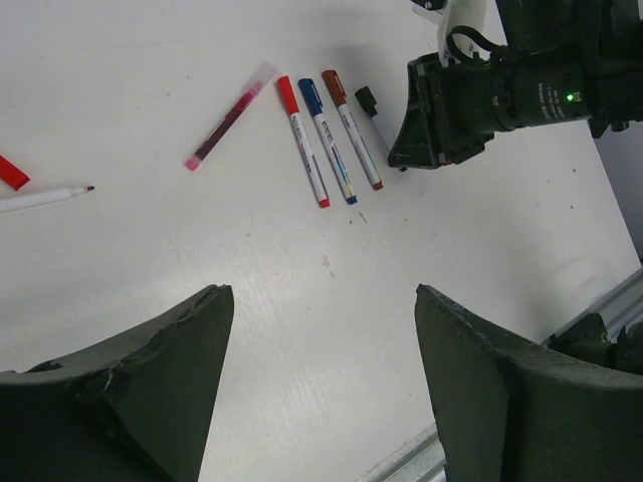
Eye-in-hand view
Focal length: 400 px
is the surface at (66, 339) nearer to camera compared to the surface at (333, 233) Yes
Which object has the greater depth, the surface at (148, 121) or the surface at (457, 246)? surface at (457, 246)
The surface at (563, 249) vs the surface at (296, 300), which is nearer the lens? surface at (296, 300)
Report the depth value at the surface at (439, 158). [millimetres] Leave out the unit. 366
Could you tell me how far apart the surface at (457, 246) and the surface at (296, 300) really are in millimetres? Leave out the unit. 218
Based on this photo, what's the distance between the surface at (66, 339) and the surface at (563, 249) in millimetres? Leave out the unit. 604
